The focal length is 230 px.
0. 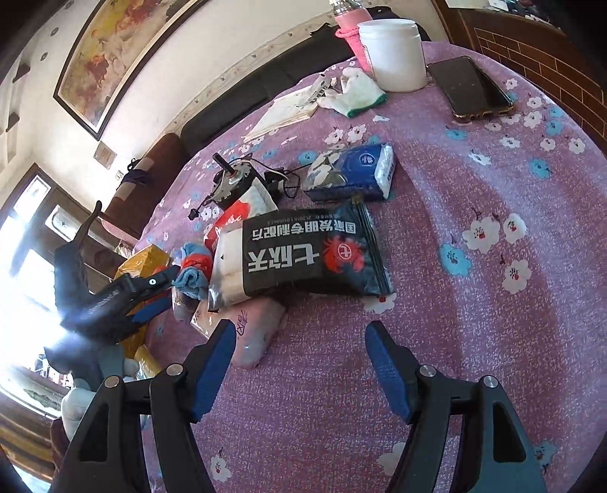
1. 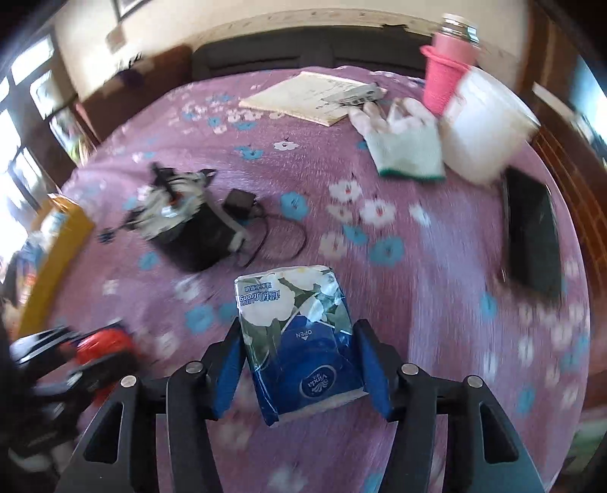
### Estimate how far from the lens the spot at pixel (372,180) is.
The distance from the camera to the spot at pixel (372,180) is 18.8 cm.

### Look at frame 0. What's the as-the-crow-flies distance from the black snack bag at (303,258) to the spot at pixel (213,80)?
The spot at pixel (213,80) lies at a distance from the black snack bag at (303,258) of about 187.9 cm.

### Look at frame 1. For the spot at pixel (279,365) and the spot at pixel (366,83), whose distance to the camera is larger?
Of the spot at pixel (279,365) and the spot at pixel (366,83), the one sitting further away is the spot at pixel (366,83).

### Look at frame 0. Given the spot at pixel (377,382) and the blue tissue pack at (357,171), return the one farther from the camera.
Comparing the spot at pixel (377,382) with the blue tissue pack at (357,171), the object at greater depth is the blue tissue pack at (357,171).

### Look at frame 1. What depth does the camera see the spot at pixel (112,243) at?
The distance from the camera to the spot at pixel (112,243) comes out to 19.7 cm.

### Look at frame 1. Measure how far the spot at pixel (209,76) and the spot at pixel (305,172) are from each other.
The direct distance between the spot at pixel (209,76) and the spot at pixel (305,172) works out to 157.8 cm.

